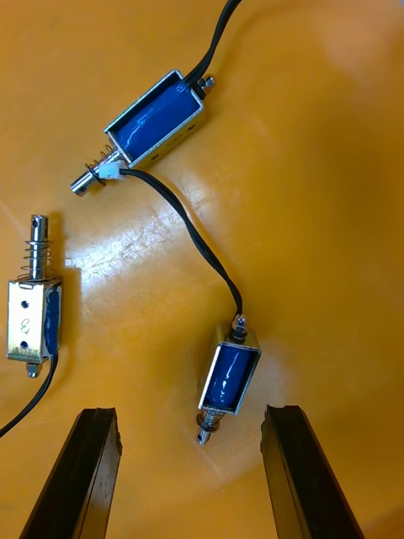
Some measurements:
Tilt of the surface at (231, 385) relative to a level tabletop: 10 deg
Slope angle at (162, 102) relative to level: 10 deg
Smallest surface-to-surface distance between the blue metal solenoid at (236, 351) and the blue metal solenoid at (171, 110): 5.9 cm
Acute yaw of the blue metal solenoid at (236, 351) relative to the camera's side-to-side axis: 75 deg
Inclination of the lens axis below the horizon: 77 deg
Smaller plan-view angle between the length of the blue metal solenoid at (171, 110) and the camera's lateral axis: 36 deg
